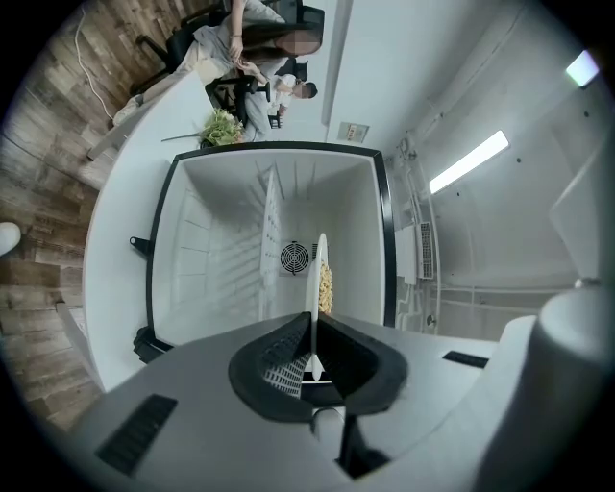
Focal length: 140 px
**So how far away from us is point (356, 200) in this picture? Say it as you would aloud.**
Thirty centimetres

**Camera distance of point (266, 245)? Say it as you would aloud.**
Twenty-five centimetres

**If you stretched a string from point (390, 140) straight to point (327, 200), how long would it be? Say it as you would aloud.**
Three hundred eight centimetres

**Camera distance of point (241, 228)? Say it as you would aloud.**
Forty centimetres

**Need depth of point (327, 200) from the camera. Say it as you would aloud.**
Forty centimetres

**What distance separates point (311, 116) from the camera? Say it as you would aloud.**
One hundred ninety-three centimetres

